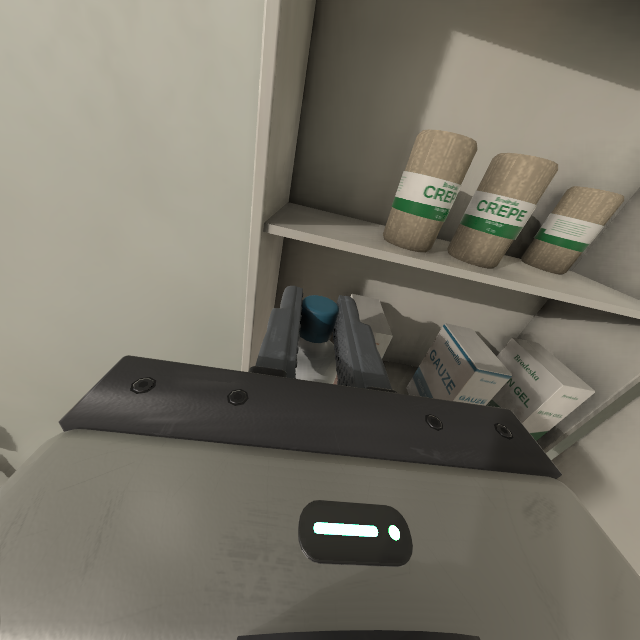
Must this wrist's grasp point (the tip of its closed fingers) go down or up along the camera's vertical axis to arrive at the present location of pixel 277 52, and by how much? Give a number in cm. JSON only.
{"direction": "up", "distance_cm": 12.1}

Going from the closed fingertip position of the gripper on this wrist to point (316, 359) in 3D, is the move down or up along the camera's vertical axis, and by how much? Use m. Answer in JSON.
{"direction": "down", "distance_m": 0.033}

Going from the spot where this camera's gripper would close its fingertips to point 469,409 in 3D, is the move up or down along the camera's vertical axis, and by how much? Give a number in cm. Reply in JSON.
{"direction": "down", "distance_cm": 3.5}

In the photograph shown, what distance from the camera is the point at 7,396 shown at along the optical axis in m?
0.468

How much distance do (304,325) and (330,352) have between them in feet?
0.095

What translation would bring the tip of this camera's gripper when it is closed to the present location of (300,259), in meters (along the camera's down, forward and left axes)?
(-0.064, 0.143, 0.022)

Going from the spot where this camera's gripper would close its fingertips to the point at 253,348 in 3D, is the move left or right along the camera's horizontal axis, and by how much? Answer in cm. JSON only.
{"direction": "left", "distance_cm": 6.1}

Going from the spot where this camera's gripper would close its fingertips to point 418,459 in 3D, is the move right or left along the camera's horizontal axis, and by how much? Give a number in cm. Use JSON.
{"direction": "right", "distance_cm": 2.3}

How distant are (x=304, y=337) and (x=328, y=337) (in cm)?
1.4

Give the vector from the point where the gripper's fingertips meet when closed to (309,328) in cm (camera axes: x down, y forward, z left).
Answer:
(1.4, -1.8, 0.4)

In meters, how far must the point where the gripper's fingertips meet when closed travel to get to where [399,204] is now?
0.104

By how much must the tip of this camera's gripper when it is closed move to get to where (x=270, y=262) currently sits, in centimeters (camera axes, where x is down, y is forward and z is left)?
(-4.4, 7.4, 4.4)

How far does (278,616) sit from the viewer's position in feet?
0.102

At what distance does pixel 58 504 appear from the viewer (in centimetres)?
3.5

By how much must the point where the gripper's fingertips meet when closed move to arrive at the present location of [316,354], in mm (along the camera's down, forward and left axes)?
(30, -7, 1)

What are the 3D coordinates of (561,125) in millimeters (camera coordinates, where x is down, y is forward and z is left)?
(-176, 221, -219)

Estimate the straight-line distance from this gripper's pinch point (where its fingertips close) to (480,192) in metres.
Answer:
0.153

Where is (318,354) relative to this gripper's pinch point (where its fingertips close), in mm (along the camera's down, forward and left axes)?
(30, -6, 0)

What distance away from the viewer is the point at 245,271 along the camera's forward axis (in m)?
0.317

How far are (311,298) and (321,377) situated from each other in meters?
0.046
